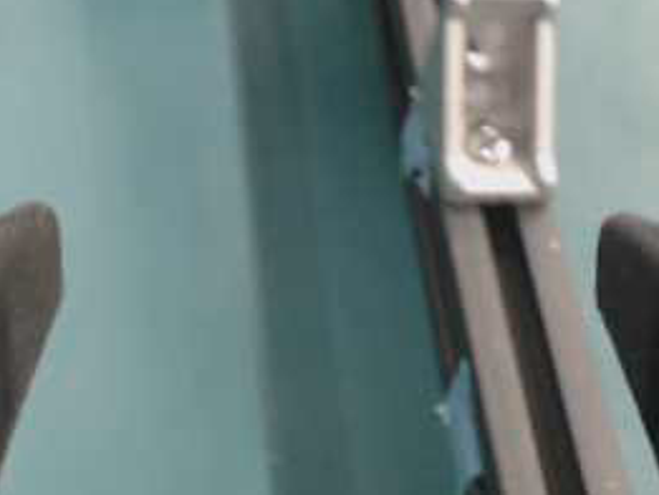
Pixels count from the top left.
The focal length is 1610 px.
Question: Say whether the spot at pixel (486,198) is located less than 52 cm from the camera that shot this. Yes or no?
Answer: Yes.

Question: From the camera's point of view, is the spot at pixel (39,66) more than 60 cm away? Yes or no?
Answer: No.

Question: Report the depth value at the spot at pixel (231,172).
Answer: 32.0 cm.

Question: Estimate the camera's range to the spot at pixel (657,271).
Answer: 14.8 cm.

